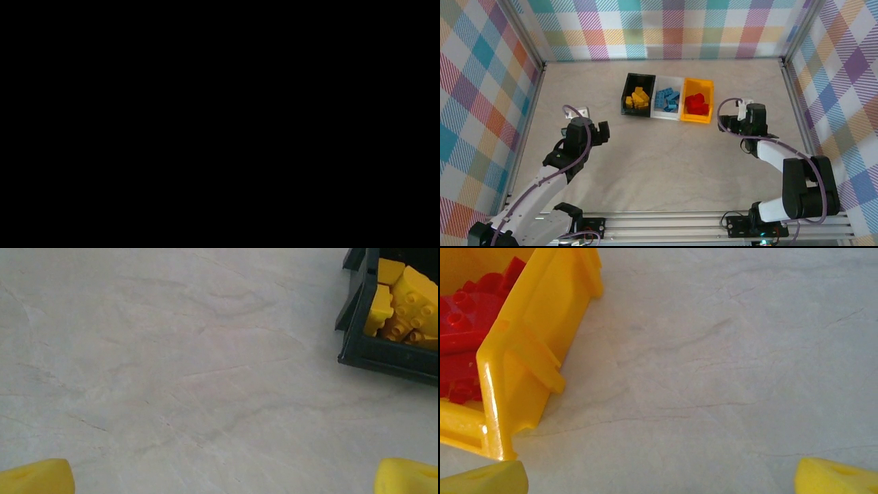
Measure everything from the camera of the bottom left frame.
> fingertips to the black bin at 405,365, forward component along the gripper's axis only? Answer in a sentence.
Along the gripper's pointing direction, the black bin at 405,365 lies ahead of the fingertips by 6.2 in.
> Left/right offset of the black bin at 405,365 with respect to the end effector? Answer in a sentence.
The left/right displacement of the black bin at 405,365 relative to the tool tip is 6.0 in right.
